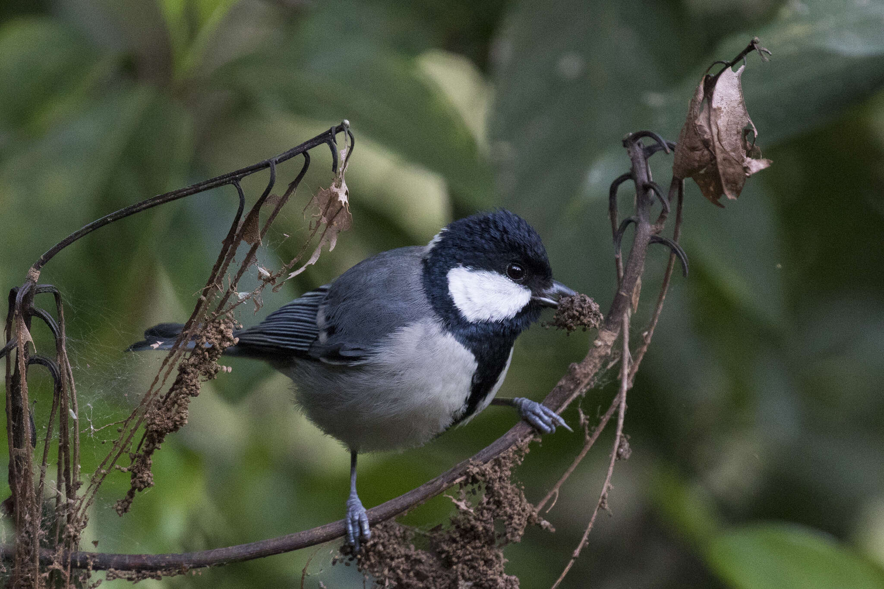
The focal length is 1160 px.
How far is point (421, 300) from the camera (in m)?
0.328
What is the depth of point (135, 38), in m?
0.442
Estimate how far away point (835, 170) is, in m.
0.449
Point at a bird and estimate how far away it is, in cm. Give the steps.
Position in the image: (408, 340)
Endpoints: (136, 351), (550, 276)
Size in pixels = √((550 - 136)² + (351 - 276)²) = 421 px
Real size ≈ 11.8 cm
Distance = focal length × real size / size in pixels = 1160 × 11.8 / 421 = 32.5 cm
